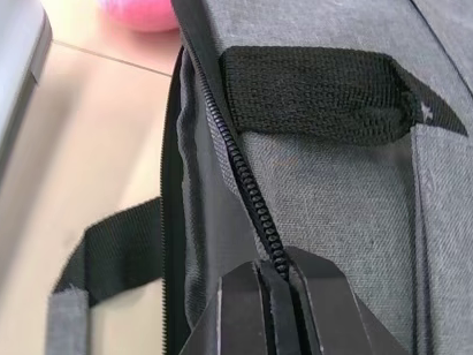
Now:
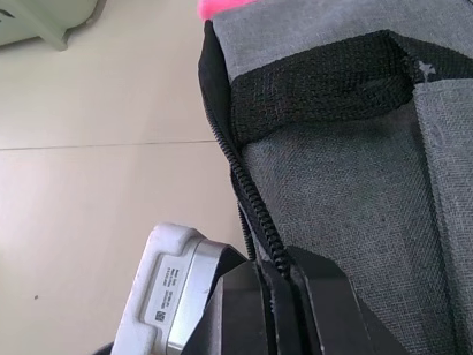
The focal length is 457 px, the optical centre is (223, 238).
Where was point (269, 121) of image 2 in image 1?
moved
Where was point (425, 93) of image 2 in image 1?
moved
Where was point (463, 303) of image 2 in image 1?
moved
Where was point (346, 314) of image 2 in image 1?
on the gripper
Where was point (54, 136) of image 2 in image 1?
out of view
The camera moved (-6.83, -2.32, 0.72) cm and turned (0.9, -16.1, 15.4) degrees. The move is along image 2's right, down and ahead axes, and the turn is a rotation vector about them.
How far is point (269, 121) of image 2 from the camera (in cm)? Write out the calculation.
Match in image 1: it moved, so can't triangulate
Depth ≈ 12.7 cm
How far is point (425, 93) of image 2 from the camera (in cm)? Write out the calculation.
Match in image 1: it moved, so can't triangulate
Depth ≈ 10.8 cm
